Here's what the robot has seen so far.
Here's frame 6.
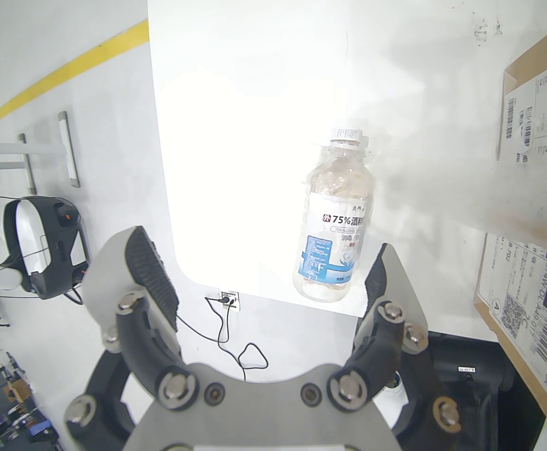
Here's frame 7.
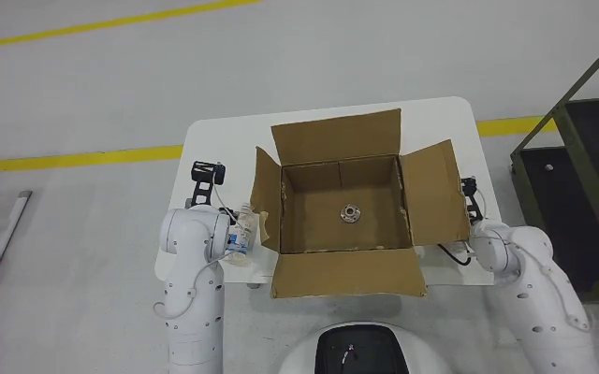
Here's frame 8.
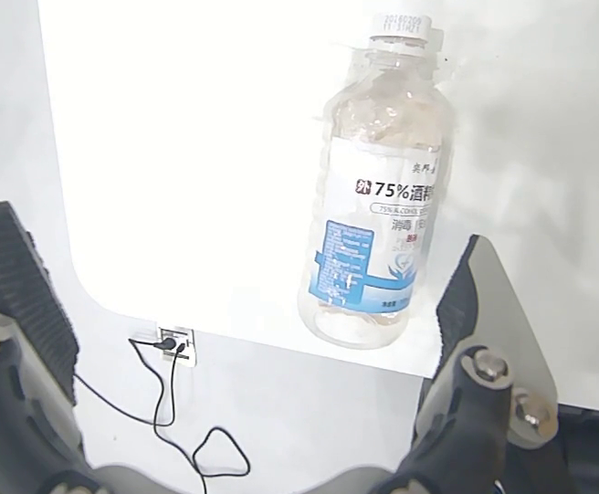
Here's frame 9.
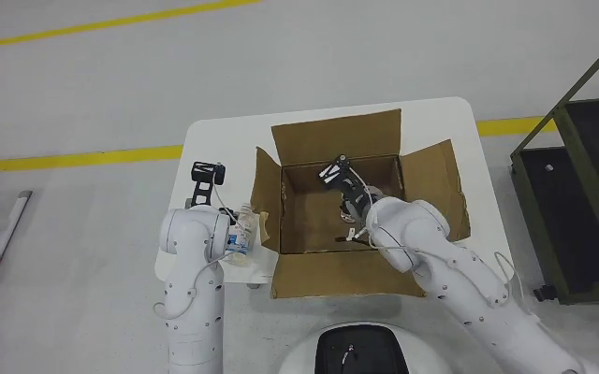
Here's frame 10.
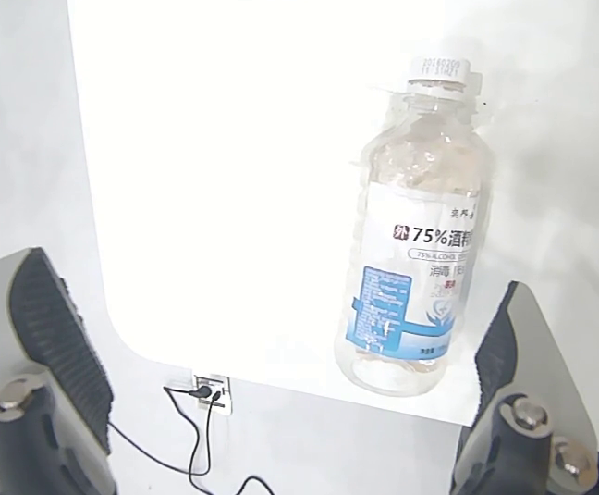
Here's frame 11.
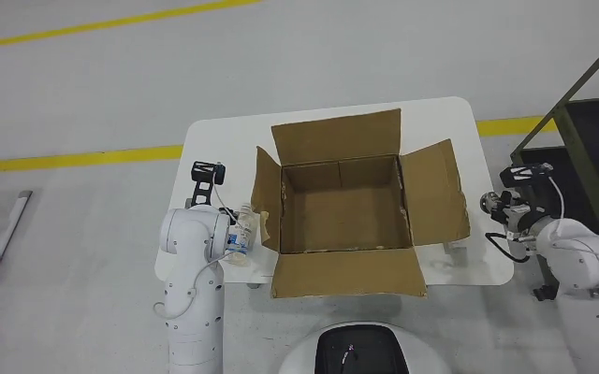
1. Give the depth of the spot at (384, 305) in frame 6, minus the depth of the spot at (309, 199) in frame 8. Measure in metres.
-0.211
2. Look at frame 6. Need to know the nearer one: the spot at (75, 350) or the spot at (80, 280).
spot at (80, 280)
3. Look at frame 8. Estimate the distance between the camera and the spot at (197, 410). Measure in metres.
1.183
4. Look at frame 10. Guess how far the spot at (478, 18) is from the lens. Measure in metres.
0.242
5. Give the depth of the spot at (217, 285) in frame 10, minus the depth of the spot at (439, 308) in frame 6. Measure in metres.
0.088
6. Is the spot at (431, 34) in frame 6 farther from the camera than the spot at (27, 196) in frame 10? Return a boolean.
False
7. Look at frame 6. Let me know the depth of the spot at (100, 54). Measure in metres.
1.150
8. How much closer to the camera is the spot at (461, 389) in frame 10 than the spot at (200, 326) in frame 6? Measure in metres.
0.953
